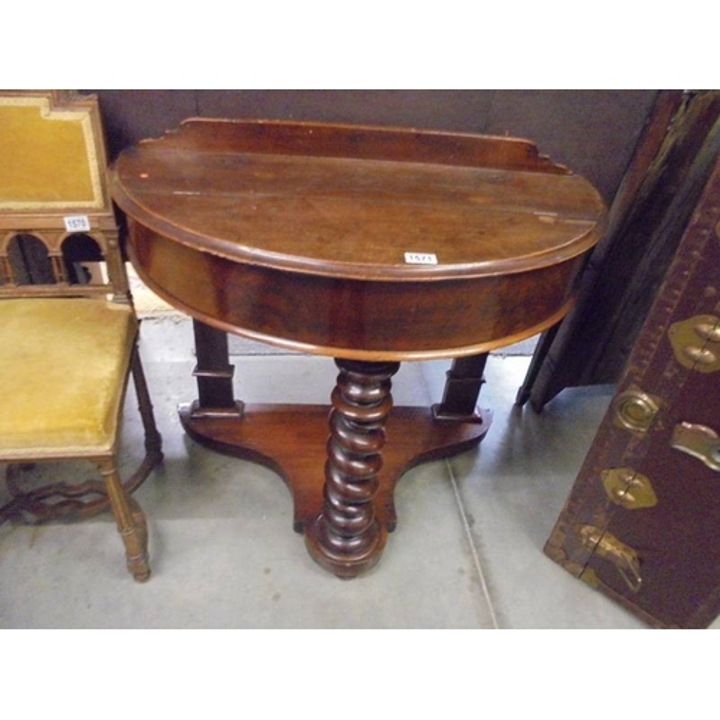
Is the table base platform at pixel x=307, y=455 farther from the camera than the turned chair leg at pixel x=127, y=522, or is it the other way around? The table base platform
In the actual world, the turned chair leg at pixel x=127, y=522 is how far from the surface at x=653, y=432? 3.7 ft
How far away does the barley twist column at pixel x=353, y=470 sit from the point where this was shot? 6.1 ft
